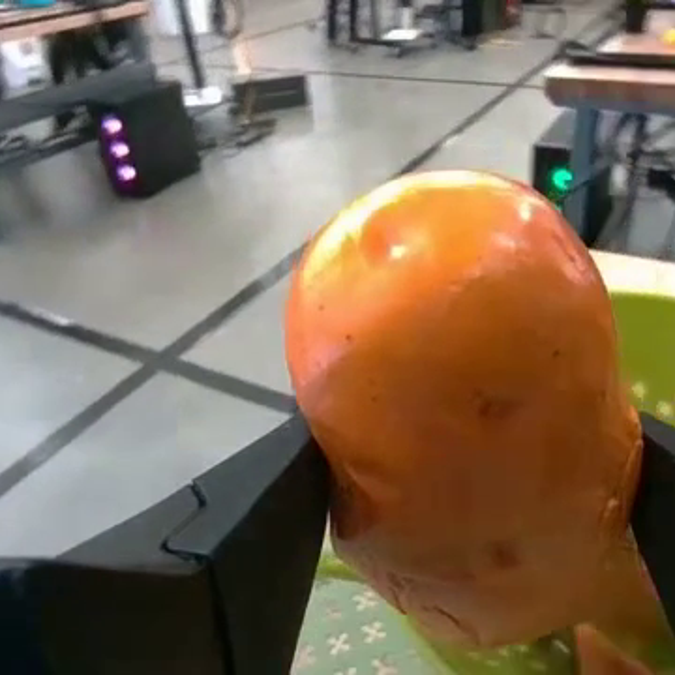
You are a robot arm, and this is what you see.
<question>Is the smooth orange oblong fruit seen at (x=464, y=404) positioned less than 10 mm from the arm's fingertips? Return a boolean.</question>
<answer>false</answer>
